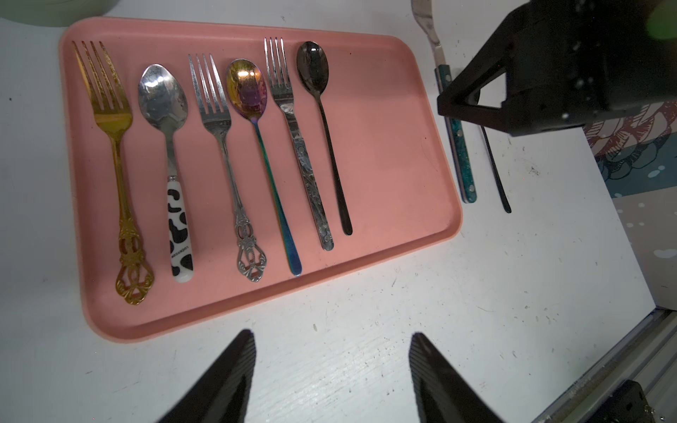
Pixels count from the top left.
To point my fingers straight at the silver fork near [278, 78], up or down in my image? up
To point my fingers straight at the gold fork near [111, 110], up or down in my image? up
To point my fingers straight at the iridescent spoon near [245, 85], up or down in my image? up
sideways offset the silver fork near [278, 78] vs gripper left by 6.4 centimetres
The pink tray near [403, 201]: still ahead of the fingertips after they advance 50 centimetres in the direction they face? no
what sideways move puts the gripper in line with the iridescent spoon near [245, 85]? left by 9.0 centimetres
How far does the hand need to go straight ahead to be even with the iridescent spoon near [245, 85]? 20.5 centimetres
For this image, determine the depth of the gold fork near [111, 110]. 21.0 centimetres
